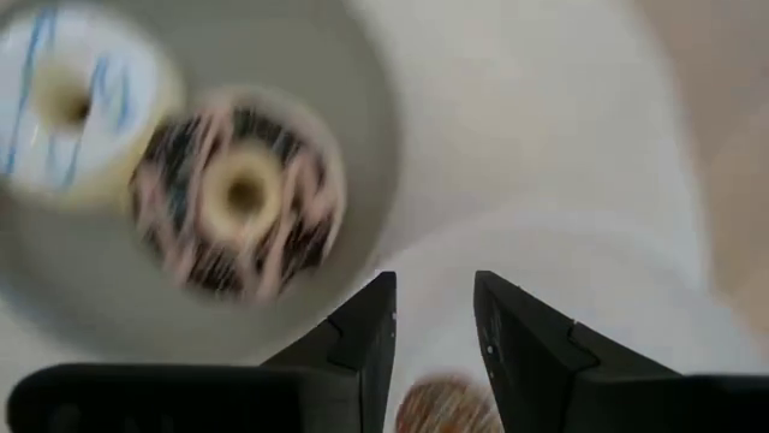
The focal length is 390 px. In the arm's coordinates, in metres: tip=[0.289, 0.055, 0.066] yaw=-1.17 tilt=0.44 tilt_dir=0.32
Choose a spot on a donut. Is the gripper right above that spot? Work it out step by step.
Donut: at (238, 193)
Spot straight below the gripper: (408, 277)
Gap right in the picture ≈ -0.064 m
Gap up in the picture ≈ 0.033 m
Picture right, in the arm's axes = (cos(yaw), sin(yaw)) = (cos(-1.17), sin(-1.17)) = (0.390, -0.921)
Picture up, in the arm's axes = (-sin(yaw), cos(yaw)) = (0.921, 0.390)
Move = gap right · picture right + gap up · picture up = -0.064 · (0.390, -0.921) + 0.033 · (0.921, 0.390) = (0.005, 0.072) m
Target = tip + move = (0.289, 0.055) + (0.005, 0.072) = (0.294, 0.127) m
Distance to move = √(0.005² + 0.072²) = 0.072 m
Lined up (within 0.02 m)? 0.072 ≥ 0.02, so no
